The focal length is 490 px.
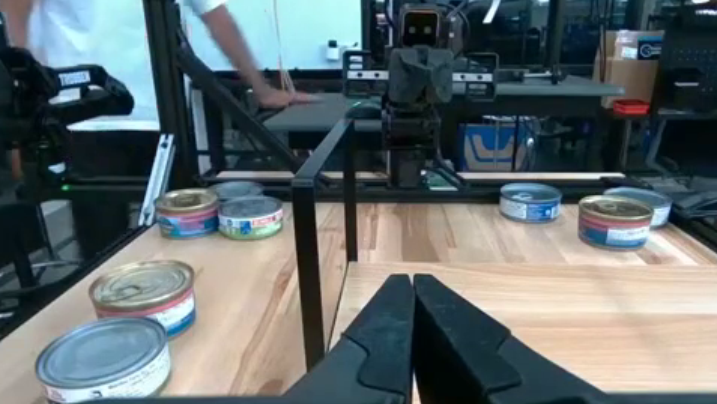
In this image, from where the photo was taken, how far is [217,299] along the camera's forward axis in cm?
48.9

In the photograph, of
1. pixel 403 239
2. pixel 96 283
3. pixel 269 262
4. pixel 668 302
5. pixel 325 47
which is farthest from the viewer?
pixel 325 47

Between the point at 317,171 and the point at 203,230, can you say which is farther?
the point at 203,230

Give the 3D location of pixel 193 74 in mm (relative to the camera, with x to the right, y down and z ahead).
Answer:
(-243, -188, 727)

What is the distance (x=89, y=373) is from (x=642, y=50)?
2545mm

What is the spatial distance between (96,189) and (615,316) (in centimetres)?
76.1

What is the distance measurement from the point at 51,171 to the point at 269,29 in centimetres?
249.0

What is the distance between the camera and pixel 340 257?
22.81 inches

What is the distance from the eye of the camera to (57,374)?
32.8 cm

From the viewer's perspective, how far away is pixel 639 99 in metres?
2.24

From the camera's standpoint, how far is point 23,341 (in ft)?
1.38

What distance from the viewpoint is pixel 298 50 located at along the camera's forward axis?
311.3 centimetres

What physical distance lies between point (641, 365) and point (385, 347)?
30.7 centimetres

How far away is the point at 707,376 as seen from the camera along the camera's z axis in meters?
0.30

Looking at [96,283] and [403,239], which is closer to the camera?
[96,283]

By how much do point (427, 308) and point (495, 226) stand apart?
0.61m

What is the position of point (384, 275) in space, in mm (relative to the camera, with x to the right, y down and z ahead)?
(22, 65, 428)

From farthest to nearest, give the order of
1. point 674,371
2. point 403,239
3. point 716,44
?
1. point 716,44
2. point 403,239
3. point 674,371

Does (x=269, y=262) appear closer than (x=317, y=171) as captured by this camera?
No

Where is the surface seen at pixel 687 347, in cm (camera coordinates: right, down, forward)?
(22.3, 9.9, 32.2)

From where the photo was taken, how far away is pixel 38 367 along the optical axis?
0.34 metres

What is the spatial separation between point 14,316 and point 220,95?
414 millimetres

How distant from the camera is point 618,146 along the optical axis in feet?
7.49
